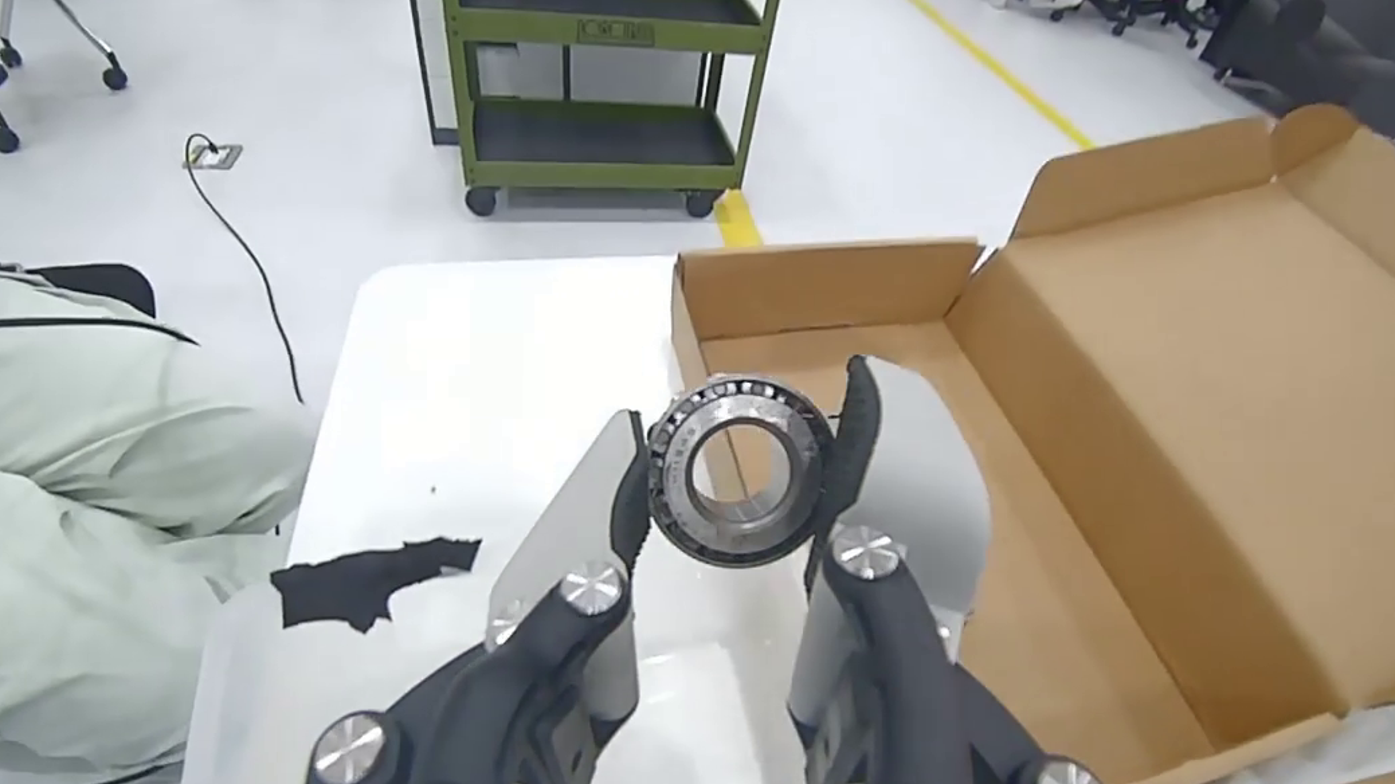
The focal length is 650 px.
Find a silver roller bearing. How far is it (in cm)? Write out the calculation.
Position in the image: (755, 530)
Endpoints: (715, 563), (754, 376)
Size in the image = sqrt((754 - 715)^2 + (563 - 376)^2) = 191 px
Physical size ≈ 3.7 cm
Distance = focal length * physical size / size in the image = 650 * 3.7 / 191 = 12.6 cm
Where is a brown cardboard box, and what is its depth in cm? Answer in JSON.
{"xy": [1268, 403], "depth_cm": 31.9}
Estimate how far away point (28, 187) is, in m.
1.326
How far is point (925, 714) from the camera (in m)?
0.068
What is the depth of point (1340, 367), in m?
0.324
